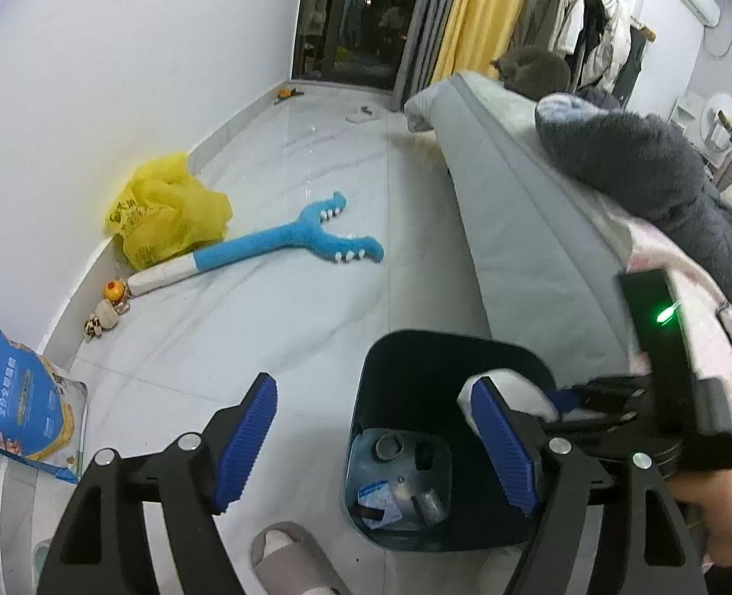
### How much distance separates the camera from the surface at (552, 105)?
A: 36.0 centimeters
B: 19.3 centimeters
A

### How much distance separates the camera from the surface at (411, 444)?
A: 173.3 centimeters
B: 115.4 centimeters
C: 76.8 centimeters
D: 51.1 centimeters
D

### How much distance separates the camera from the surface at (331, 174)?
A: 106.8 centimeters
B: 192.7 centimeters
A

### How much distance separates the camera from the surface at (111, 394)?
A: 46.0 centimeters
B: 90.9 centimeters
A

### How much distance separates the camera from the surface at (396, 319)?
A: 69.6 centimeters
B: 49.5 centimeters
C: 97.9 centimeters
D: 137.7 centimeters
A

### How much distance separates the camera from the surface at (297, 479)?
A: 99.0 centimeters
B: 45.1 centimeters
B

### how far the surface at (297, 479) from the surface at (334, 501)
A: 7.0 centimeters
B: 10.4 centimeters
A

